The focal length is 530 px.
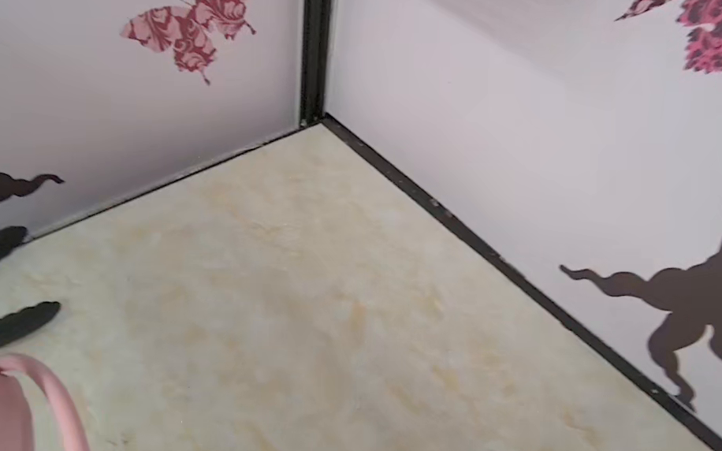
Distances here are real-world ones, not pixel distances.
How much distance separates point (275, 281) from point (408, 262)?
0.17 meters

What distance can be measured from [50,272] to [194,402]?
24.2 cm

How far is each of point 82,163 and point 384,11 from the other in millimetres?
440

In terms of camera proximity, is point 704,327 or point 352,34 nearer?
point 704,327

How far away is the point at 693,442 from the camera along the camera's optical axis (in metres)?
0.54

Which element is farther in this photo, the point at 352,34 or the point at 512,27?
the point at 352,34

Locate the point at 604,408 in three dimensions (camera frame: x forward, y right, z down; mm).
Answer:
(555, 250, 179)

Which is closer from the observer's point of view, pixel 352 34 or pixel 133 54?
pixel 133 54

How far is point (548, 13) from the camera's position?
581 millimetres

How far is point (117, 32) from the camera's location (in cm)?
63.8

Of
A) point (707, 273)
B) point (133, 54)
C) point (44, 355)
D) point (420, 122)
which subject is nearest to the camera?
point (44, 355)

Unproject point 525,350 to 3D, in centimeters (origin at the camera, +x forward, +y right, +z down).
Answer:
(59.4, 18.0, 13.2)

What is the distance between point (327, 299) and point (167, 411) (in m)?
0.21

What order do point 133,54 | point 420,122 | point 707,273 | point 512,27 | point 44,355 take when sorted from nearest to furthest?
point 44,355
point 707,273
point 512,27
point 133,54
point 420,122

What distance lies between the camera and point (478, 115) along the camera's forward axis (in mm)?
685

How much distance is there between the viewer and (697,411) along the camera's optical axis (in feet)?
1.93

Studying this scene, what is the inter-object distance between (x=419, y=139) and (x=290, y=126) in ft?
0.81

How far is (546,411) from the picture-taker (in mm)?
544

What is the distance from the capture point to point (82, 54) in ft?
2.04

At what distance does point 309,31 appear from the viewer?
813 millimetres

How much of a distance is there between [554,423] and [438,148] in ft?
1.20

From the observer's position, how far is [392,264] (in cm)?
66.2

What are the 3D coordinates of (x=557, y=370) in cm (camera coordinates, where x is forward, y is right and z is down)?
(58.2, 21.1, 15.0)
